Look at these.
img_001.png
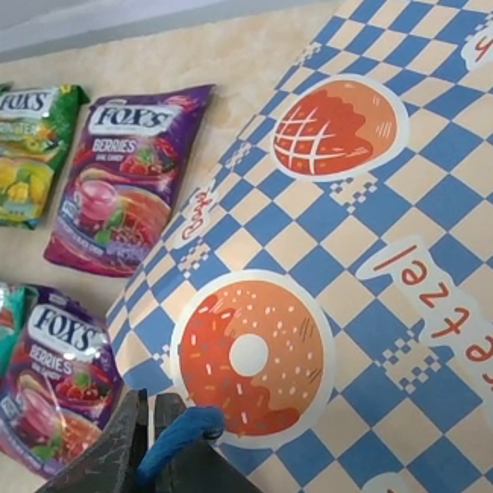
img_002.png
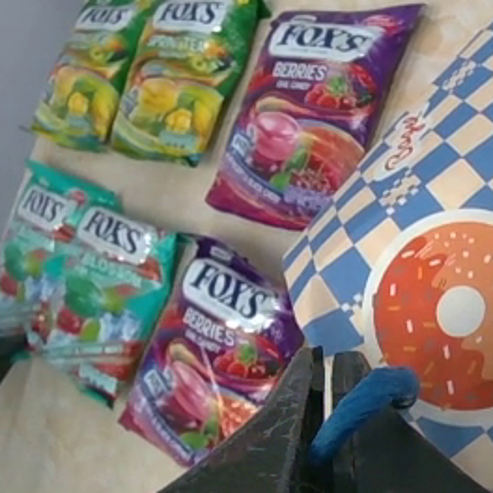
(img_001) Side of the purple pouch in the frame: left.
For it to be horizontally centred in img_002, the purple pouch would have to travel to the left.
